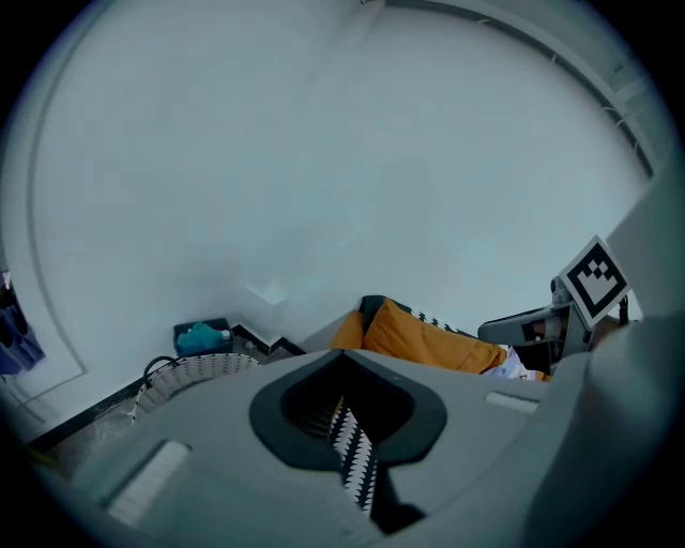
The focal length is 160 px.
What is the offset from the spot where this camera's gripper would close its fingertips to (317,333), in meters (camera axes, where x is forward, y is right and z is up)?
(0.763, -0.139, -0.290)

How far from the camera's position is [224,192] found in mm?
524

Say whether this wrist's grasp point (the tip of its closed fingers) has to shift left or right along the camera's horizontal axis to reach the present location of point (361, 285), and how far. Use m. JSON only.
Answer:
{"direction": "right", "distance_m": 0.088}

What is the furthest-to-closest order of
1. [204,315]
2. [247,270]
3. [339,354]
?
[247,270] > [204,315] > [339,354]

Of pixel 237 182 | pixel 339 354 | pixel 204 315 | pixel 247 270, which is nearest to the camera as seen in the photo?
pixel 339 354

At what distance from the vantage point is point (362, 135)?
597 mm

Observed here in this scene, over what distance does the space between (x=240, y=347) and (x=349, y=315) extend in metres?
0.723

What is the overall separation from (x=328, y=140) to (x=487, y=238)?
84.0 centimetres

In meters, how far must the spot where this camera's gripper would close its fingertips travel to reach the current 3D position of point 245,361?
0.538

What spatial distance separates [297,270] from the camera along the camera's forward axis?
0.828 metres

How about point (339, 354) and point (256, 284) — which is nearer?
point (339, 354)

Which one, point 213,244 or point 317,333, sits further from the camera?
point 317,333

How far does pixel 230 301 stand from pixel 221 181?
619 mm

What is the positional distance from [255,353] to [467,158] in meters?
1.494

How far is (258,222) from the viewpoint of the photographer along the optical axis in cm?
79.0

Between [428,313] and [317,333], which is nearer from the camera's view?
[428,313]

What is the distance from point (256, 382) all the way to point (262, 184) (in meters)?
0.880

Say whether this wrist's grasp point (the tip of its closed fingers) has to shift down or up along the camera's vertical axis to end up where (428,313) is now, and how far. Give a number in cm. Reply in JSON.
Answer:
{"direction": "down", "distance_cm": 13.1}

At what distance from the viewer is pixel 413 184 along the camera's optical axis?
591 millimetres

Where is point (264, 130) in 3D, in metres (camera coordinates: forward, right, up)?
(0.517, -0.322, 0.608)

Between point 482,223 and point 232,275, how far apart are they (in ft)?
3.928

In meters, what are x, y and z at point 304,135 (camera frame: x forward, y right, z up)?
(0.660, -0.181, 0.692)

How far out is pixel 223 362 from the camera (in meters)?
0.426

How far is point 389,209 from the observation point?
25.28 inches

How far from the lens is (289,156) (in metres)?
0.704

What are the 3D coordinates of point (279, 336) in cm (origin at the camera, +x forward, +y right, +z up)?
(95.6, -38.7, -41.0)

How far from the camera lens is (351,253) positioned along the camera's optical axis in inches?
28.60
